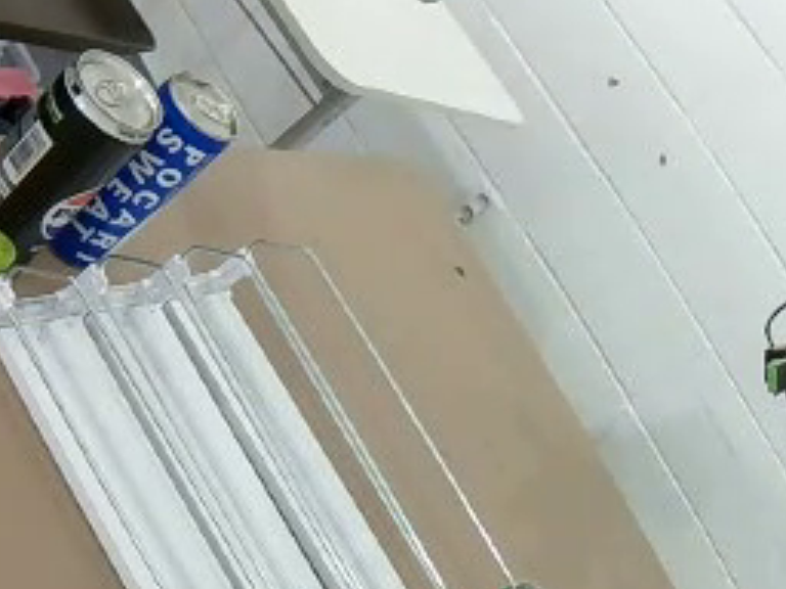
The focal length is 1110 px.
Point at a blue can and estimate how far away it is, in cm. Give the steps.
Location: (204, 118)
Opposite edges: (87, 266), (215, 86)
Span in the image = √((215 - 87)² + (266 - 86)²) = 221 px
Physical span ≈ 12.8 cm
Depth = focal length · physical span / span in the image = 1110 · 12.8 / 221 = 64.3 cm
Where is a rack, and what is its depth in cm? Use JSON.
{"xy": [167, 378], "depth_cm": 66.3}
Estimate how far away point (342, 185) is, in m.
0.988
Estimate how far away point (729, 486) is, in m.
1.937
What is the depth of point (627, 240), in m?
1.958
